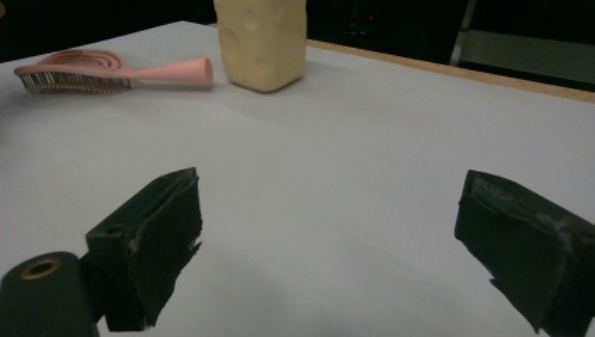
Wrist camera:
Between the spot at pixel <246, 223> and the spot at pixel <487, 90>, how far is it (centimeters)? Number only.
33.1
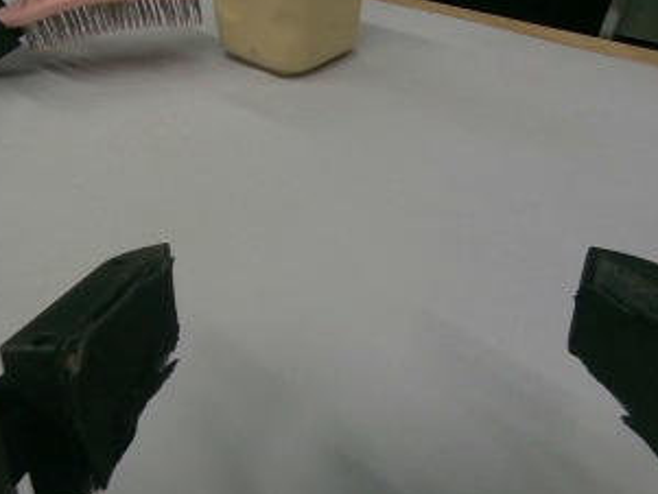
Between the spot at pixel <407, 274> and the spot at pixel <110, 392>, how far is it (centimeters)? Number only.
13.8
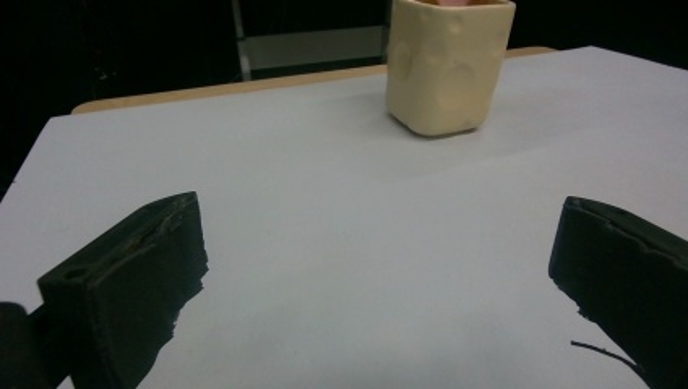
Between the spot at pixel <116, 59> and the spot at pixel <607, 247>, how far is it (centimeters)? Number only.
184.5
